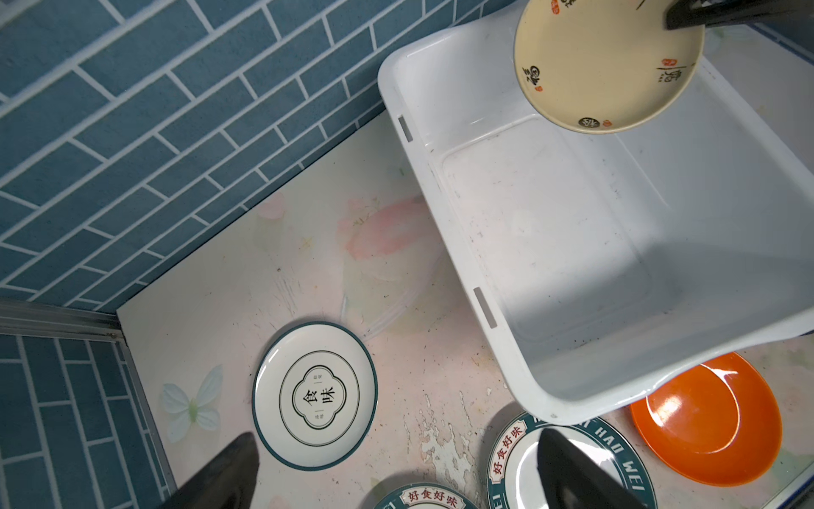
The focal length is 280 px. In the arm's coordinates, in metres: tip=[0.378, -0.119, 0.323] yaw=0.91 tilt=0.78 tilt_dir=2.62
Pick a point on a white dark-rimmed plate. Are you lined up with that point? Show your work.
White dark-rimmed plate: at (315, 395)
Going straight down, the gripper lands at: (422, 392)
Error right in the picture: about -0.151 m
Error up in the picture: about -0.002 m
Picture right, in the arm's axes = (cos(yaw), sin(yaw)) = (cos(0.91), sin(0.91)) = (0.614, 0.790)
Picture up, in the arm's axes = (-sin(yaw), cos(yaw)) = (-0.790, 0.614)
Move = error right * picture right + error up * picture up = -0.151 * (0.614, 0.790) + (-0.002) * (-0.790, 0.614) = (-0.091, -0.121) m
New position = tip + move = (0.378, -0.119) + (-0.091, -0.121) = (0.287, -0.240) m
Length of the move = sqrt((-0.091)^2 + (-0.121)^2) = 0.151 m
Lined up (within 0.02 m)? 0.151 >= 0.02, so no
